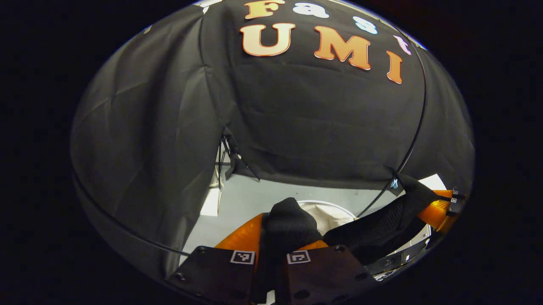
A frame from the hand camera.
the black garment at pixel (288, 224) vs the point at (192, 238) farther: the point at (192, 238)
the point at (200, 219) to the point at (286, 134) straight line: 86.7 cm
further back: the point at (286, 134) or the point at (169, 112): the point at (286, 134)
